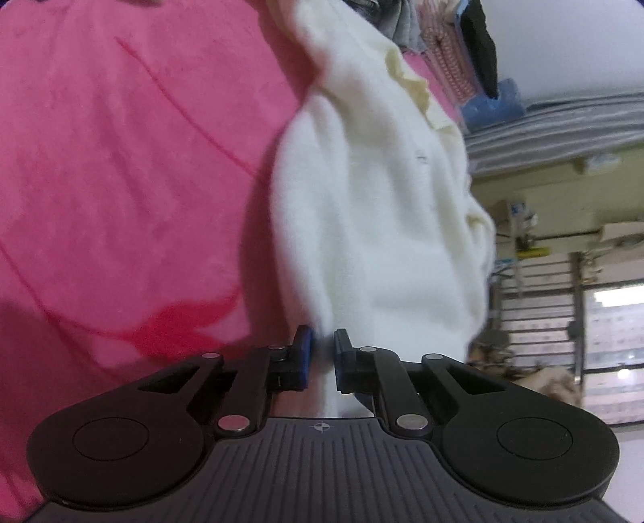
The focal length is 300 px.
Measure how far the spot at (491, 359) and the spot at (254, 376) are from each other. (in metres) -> It comes to 2.145 m.
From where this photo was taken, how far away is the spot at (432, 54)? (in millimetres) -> It's about 543 mm away.
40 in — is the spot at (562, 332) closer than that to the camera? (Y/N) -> N
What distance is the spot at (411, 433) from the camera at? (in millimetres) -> The depth is 60 mm.
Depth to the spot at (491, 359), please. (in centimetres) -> 176.6 cm.
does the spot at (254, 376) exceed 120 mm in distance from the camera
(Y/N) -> N
